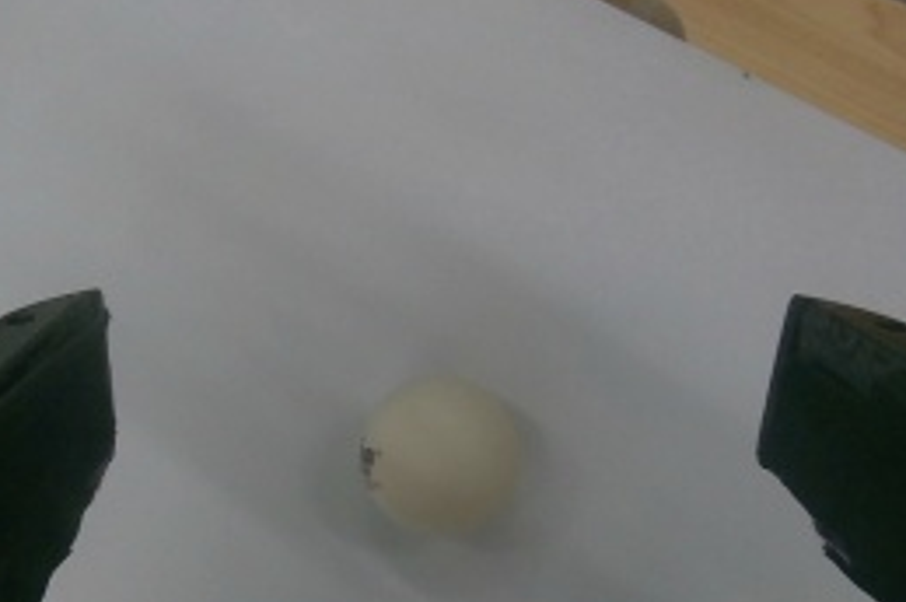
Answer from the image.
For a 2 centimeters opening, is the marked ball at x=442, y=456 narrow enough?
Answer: Nope
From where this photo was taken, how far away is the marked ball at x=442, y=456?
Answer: Measured from the camera, the marked ball at x=442, y=456 is 17.9 centimeters away.
